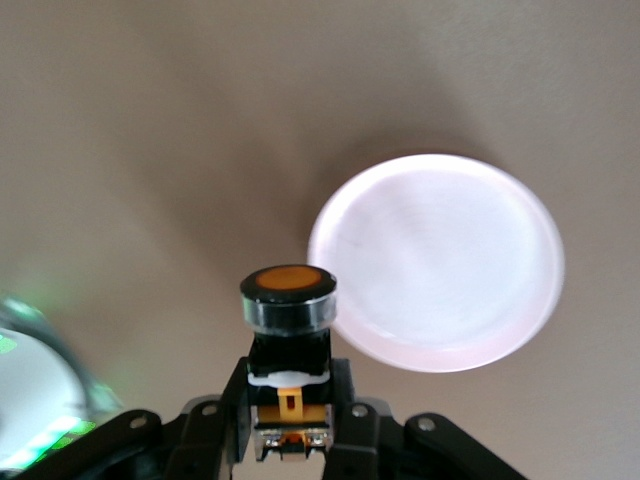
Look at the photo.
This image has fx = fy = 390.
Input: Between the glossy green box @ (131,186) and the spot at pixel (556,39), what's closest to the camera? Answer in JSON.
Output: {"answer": null}
